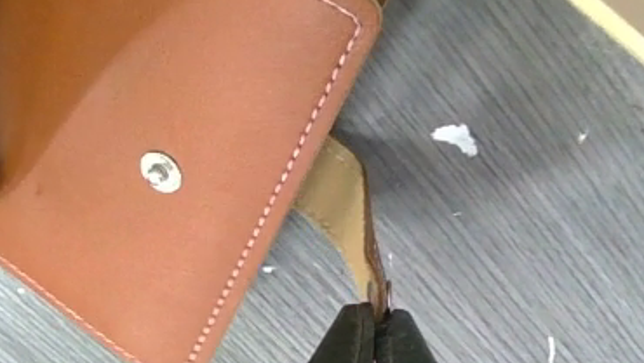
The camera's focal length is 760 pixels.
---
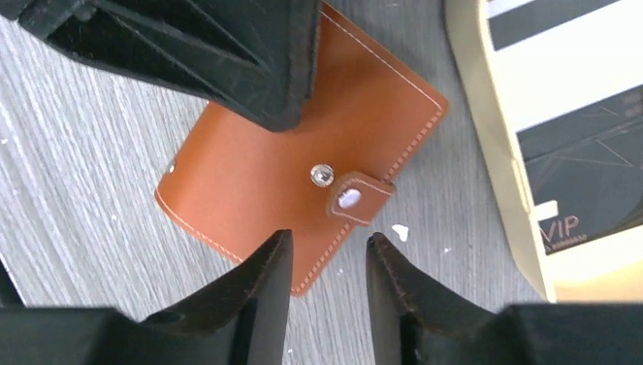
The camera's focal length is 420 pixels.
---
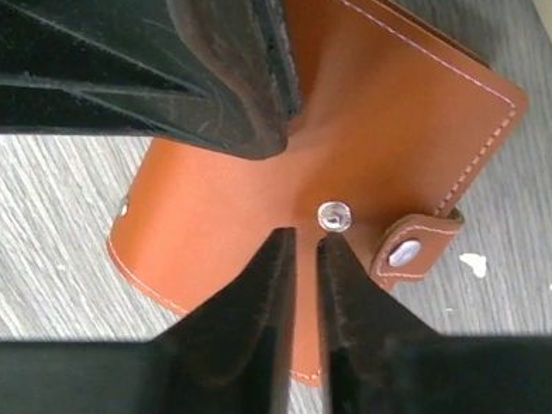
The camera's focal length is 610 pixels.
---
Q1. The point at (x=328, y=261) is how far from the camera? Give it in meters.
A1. 0.122

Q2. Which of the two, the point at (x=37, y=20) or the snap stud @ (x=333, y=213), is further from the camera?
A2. snap stud @ (x=333, y=213)

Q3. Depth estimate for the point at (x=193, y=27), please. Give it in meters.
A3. 0.070

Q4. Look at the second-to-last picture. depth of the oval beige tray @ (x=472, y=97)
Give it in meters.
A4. 0.166

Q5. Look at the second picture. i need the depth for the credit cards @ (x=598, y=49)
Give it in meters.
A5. 0.163

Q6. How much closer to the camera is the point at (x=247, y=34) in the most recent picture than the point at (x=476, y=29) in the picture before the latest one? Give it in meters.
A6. 0.042

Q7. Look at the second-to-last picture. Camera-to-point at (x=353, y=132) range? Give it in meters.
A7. 0.159

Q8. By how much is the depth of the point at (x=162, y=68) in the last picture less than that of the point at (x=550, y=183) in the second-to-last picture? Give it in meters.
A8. 0.085

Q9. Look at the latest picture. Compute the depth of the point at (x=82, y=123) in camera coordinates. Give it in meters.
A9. 0.119

